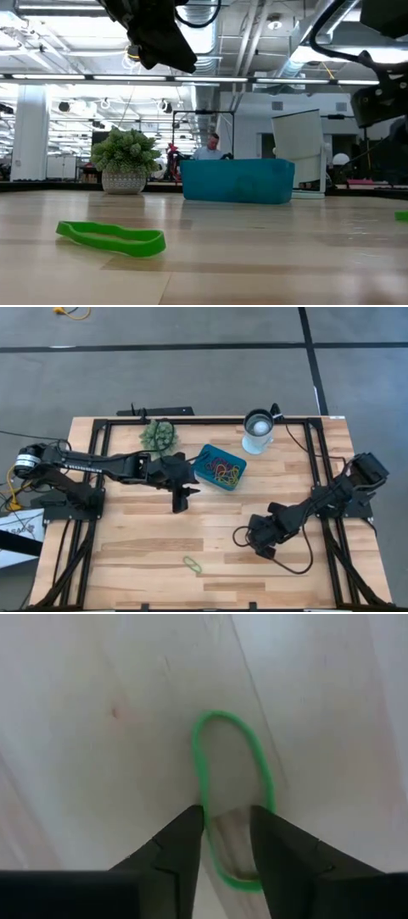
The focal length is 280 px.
### In this picture, how far from the camera is the point at x=241, y=894, in millimeters? No need to be exact.
113 mm

### From this vantage point, how far off is the point at x=332, y=684, in millimeters? No need to be exact.
94 mm

### Find the real distance, not the image one, between the point at x=241, y=894 and the point at x=167, y=809. In millimeters, please. No need to be exact.
49 mm

